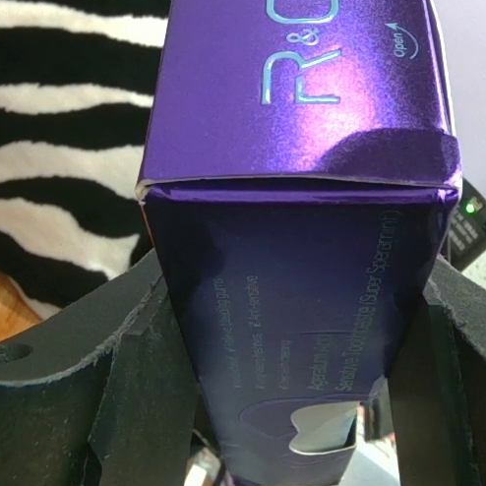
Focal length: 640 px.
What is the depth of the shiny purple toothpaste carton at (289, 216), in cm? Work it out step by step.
Physical size ~ 4.1 cm
Edge pixels: (142, 209), (446, 225)
Apparent size = sqrt((446 - 142)**2 + (225 - 209)**2) = 304 px
Distance = focal length * physical size / apparent size = 640 * 4.1 / 304 = 8.6 cm
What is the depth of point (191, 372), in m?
0.119
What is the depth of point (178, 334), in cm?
10.8
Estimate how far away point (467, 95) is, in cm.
79.1
